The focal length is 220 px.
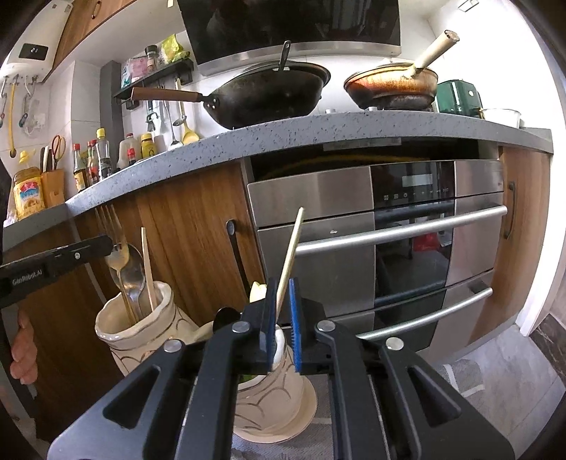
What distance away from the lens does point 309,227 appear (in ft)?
1.171

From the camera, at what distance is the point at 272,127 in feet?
0.923

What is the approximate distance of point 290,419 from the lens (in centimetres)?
13.4

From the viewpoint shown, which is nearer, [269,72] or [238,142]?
[238,142]

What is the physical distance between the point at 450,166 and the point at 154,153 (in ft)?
3.452

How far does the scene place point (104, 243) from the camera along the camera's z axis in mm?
146

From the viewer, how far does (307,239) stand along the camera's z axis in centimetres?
36.4

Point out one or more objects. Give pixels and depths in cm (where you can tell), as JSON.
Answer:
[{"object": "steel oven", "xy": [389, 241]}, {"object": "gold fork", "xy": [119, 258], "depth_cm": 16.3}, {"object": "chopstick", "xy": [148, 272], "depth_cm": 17.3}]

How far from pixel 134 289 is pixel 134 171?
0.237 m

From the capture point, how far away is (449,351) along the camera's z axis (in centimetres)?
46.8

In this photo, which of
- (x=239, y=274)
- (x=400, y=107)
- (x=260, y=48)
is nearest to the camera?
(x=239, y=274)

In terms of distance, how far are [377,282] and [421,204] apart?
6.81 inches

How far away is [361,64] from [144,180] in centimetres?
96.8

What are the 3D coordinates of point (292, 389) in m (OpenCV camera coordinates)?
(0.009, 0.117, 0.131)

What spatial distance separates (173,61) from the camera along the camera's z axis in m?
0.623

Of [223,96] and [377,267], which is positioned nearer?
[377,267]

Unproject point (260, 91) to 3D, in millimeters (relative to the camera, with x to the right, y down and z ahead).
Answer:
(-46, -328, 431)

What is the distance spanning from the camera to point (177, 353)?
0.202 feet
